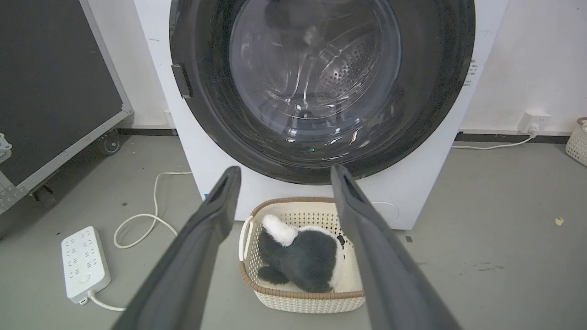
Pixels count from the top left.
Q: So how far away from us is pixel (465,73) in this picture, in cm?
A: Estimated at 33.1 centimetres.
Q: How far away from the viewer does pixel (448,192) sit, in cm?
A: I'd estimate 78.5 centimetres.
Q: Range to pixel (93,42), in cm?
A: Close to 88.8 centimetres.
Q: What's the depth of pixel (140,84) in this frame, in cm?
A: I'd estimate 103.9 centimetres.
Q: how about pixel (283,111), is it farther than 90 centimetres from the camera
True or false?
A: false
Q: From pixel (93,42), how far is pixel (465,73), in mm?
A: That's roughly 1272 millimetres.
